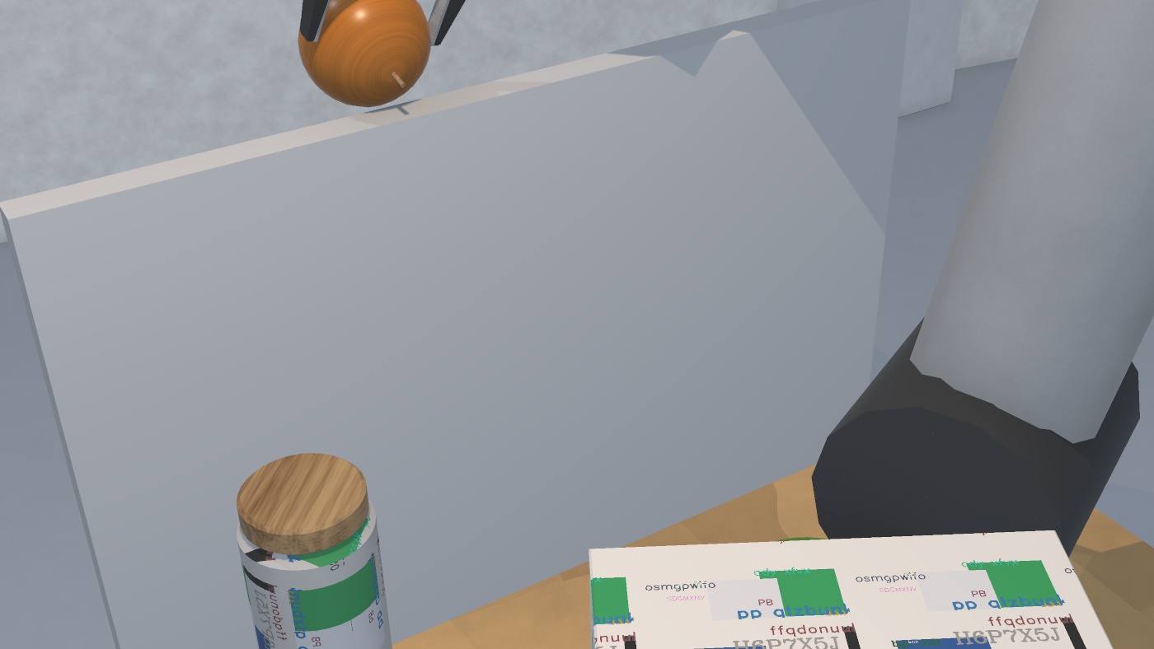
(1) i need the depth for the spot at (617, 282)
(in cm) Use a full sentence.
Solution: From the lens, the spot at (617, 282) is about 84.5 centimetres away.
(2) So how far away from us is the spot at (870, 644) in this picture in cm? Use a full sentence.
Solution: From the lens, the spot at (870, 644) is about 43.8 centimetres away.
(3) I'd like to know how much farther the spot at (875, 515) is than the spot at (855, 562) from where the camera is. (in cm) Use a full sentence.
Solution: Subtracting the depth of the spot at (855, 562) from that of the spot at (875, 515) gives 14.0 centimetres.
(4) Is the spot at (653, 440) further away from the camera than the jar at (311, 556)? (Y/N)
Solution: Y.
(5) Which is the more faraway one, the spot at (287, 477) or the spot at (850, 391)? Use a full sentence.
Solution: Between the spot at (287, 477) and the spot at (850, 391), the greater distance from the camera belongs to the spot at (850, 391).
